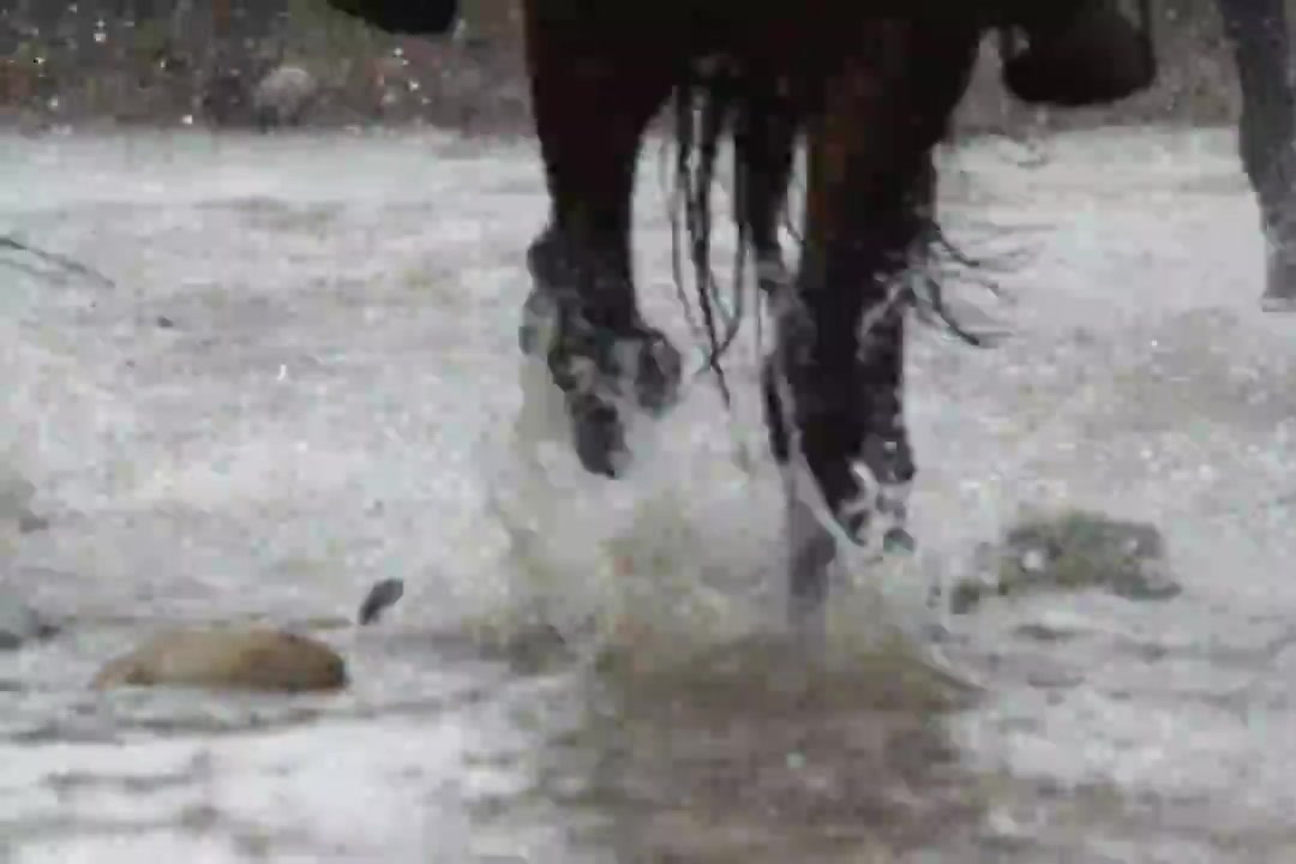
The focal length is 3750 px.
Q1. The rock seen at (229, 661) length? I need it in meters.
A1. 0.220 meters

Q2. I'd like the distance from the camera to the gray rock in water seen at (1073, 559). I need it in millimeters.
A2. 3823 millimeters

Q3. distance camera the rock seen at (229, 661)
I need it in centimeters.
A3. 335.6 centimeters

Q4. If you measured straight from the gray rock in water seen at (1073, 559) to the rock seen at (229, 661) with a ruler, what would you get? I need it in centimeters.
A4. 92.2 centimeters

